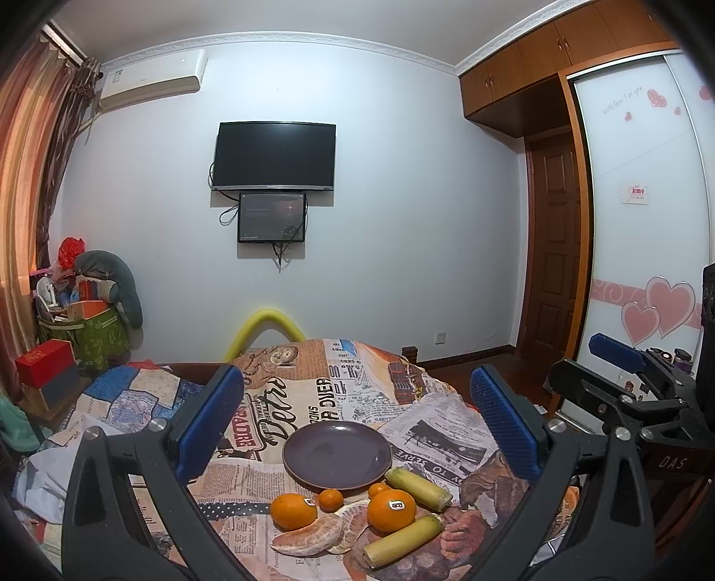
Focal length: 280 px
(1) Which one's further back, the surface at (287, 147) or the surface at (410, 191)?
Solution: The surface at (410, 191), I'd say.
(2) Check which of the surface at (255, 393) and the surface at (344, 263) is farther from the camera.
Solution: Probably the surface at (344, 263).
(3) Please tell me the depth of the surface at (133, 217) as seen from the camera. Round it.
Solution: Around 127 centimeters.
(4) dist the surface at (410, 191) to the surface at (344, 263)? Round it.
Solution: Roughly 68 centimeters in a straight line.
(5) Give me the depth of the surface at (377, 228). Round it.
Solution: The depth is 176 centimeters.
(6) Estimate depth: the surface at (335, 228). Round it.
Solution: The depth is 168 centimeters.
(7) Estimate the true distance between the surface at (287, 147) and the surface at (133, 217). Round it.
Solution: I get 109 centimeters.
